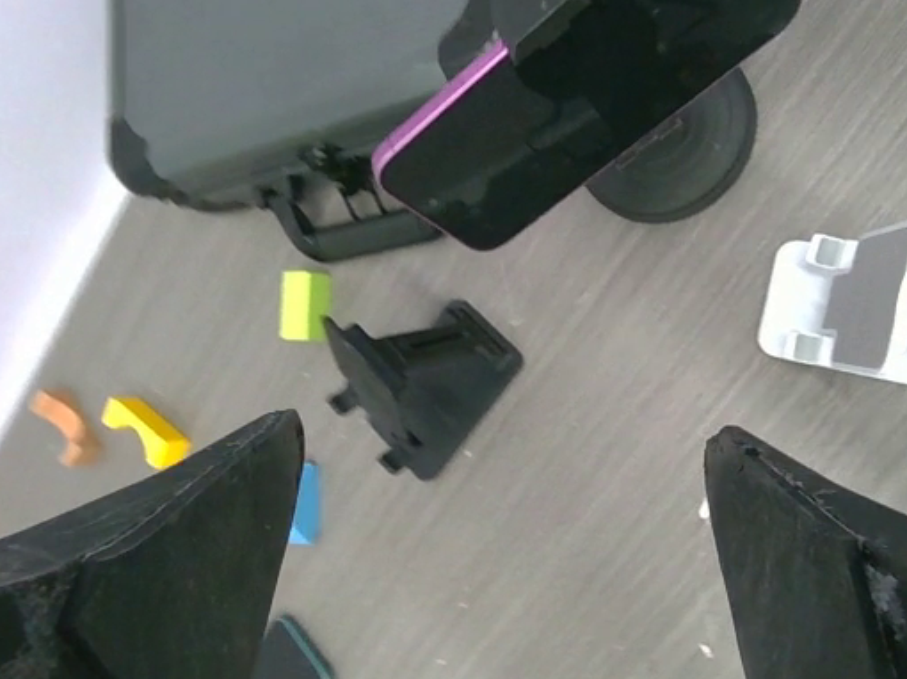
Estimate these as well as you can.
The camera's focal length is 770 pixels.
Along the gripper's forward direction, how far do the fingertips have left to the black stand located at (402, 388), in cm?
16.7

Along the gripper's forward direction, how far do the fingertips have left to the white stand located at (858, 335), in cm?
14.1

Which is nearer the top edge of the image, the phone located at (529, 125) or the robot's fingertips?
the phone located at (529, 125)

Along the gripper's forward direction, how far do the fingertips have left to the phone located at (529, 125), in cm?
14.0

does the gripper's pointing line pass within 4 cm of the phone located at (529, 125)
yes

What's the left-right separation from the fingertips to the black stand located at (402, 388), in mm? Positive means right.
-58

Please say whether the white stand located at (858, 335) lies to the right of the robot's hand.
yes

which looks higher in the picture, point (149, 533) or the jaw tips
the jaw tips

